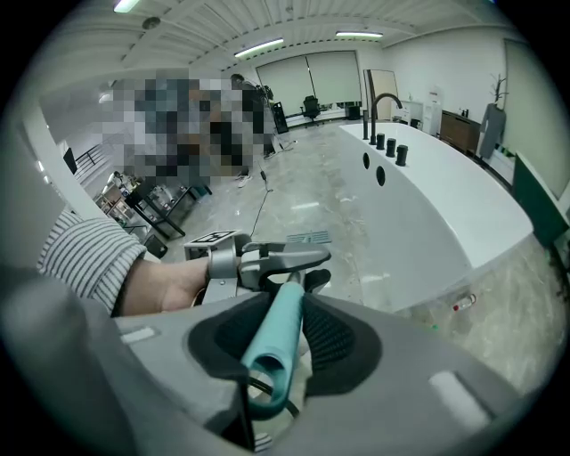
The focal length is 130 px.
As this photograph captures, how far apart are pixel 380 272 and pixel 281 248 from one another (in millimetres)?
844

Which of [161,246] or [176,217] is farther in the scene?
[176,217]

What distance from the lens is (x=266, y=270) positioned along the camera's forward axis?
0.16 meters

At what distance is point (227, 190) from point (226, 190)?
0.97 inches

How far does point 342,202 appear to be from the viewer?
1191mm

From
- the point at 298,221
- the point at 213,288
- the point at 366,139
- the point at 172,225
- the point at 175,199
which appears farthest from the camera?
the point at 175,199

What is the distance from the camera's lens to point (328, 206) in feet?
3.98

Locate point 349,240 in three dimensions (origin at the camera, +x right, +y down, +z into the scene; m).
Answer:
(0.463, 0.099, 0.921)

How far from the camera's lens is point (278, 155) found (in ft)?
8.35

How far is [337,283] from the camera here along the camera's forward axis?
76.0 cm

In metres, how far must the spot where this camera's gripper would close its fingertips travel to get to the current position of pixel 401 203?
0.64

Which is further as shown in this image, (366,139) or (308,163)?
(308,163)

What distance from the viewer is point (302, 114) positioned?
3.90 m

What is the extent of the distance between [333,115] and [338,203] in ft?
15.96

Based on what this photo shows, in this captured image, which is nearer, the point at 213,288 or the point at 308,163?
the point at 213,288

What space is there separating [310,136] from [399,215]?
3.36 meters

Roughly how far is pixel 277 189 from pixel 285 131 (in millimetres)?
3745

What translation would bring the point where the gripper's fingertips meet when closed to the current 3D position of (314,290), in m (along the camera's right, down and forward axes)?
(0.049, 0.038, 0.074)

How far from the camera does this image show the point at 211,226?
1.53 metres

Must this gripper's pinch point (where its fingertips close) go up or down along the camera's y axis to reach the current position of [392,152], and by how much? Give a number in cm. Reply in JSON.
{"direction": "up", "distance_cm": 40.8}

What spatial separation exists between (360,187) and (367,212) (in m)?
0.21

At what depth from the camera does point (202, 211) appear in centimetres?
187.4

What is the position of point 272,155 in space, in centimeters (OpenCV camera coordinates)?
(-28.9, -152.3, 264.6)

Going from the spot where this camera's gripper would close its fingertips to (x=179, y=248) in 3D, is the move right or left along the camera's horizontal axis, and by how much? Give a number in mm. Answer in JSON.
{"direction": "left", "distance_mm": 1337}

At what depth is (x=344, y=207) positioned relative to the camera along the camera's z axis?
1150mm

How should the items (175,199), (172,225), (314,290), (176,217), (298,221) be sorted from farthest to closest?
(176,217) > (175,199) > (172,225) > (298,221) > (314,290)

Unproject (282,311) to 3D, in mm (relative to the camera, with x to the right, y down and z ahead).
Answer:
(-2, 67, 97)
